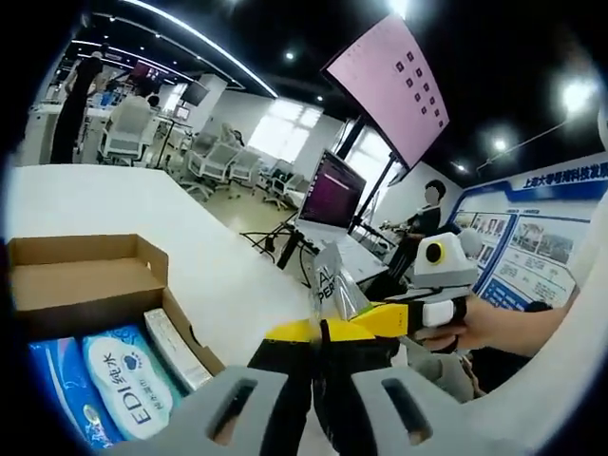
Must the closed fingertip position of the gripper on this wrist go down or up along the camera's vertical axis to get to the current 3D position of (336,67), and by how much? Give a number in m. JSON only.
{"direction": "up", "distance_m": 0.466}

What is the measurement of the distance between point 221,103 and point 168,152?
326.4 cm

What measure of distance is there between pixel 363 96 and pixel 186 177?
9.735 ft

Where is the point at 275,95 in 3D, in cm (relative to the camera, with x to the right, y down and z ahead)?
(-109.7, -362.2, 439.7)

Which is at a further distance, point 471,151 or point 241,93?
point 241,93

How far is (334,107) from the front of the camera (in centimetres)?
407.1

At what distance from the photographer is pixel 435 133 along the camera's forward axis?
706 millimetres

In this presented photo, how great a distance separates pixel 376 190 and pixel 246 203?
264.3 centimetres

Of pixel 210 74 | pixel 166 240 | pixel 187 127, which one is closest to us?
pixel 166 240

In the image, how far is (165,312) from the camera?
172 mm

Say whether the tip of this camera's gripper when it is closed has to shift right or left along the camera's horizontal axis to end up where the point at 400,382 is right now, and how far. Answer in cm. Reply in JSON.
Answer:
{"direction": "right", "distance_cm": 3.0}

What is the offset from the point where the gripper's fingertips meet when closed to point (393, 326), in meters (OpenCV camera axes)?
(0.065, 0.026, 0.015)

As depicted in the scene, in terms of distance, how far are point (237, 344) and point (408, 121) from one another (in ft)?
2.678

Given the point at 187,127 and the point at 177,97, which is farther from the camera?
the point at 177,97

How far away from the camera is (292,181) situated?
4.078 meters

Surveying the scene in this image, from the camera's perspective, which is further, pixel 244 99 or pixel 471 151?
pixel 244 99

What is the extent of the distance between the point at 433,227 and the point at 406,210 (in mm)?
2251

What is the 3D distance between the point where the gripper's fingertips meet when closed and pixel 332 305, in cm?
2.3

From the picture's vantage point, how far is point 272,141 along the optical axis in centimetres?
469.6

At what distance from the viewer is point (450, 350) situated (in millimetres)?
183

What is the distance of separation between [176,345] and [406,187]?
14.957 feet

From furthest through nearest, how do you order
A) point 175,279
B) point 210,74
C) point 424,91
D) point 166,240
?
point 210,74, point 424,91, point 166,240, point 175,279

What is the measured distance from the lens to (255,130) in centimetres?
474.2

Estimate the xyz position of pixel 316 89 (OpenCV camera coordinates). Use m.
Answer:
(0.016, -3.101, 3.618)

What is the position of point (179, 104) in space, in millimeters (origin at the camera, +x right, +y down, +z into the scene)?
(-2122, -1951, 2092)

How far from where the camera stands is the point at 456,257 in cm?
18.2

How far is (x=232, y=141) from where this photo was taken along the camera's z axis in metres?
2.427
